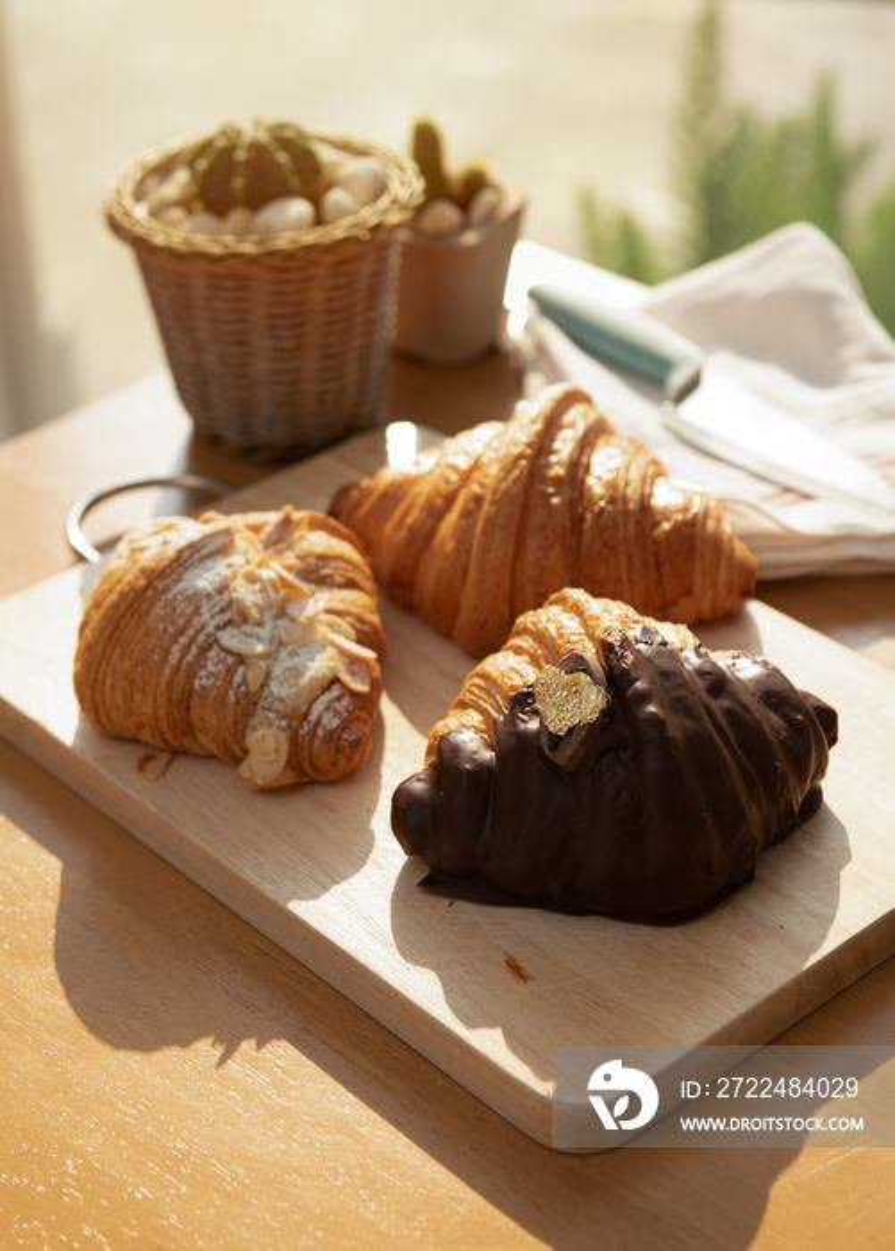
Input: How long is it, the metal ring on board in centimeters? A rough figure will do.
Output: 7 centimeters.
Input: 27 centimeters of clearance, enough for the wicker basket? Return a boolean.
Output: True
Input: how far away is the metal ring on board at <118, 490> from the wicker basket at <274, 310>
[centimeters] A rough figure will do.
Output: 10 centimeters.
Input: How far into the scene is the wicker basket, counting from the camera in centimeters? A rough figure will do.
Output: 85 centimeters.
